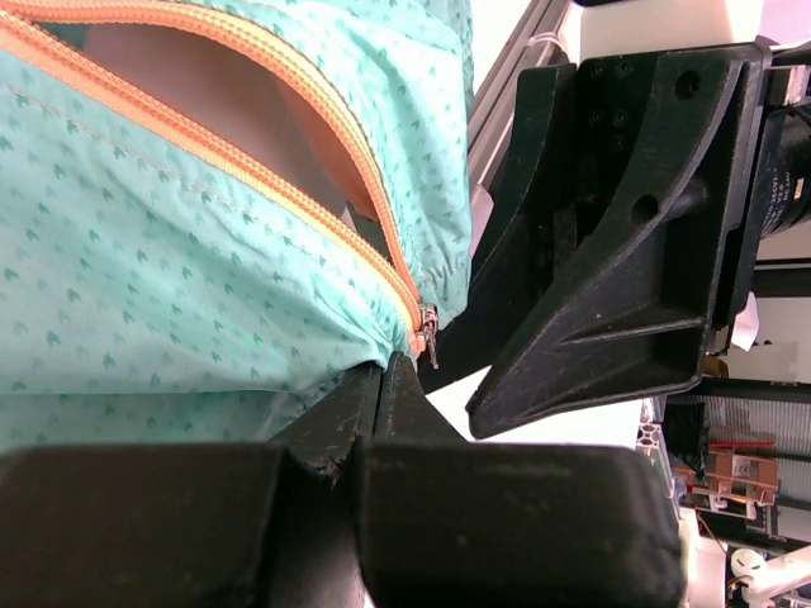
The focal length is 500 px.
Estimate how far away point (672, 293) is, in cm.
15.6
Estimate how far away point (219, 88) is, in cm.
15.7
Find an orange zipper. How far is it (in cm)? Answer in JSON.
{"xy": [243, 37], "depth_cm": 11.0}
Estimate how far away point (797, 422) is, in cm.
344.6
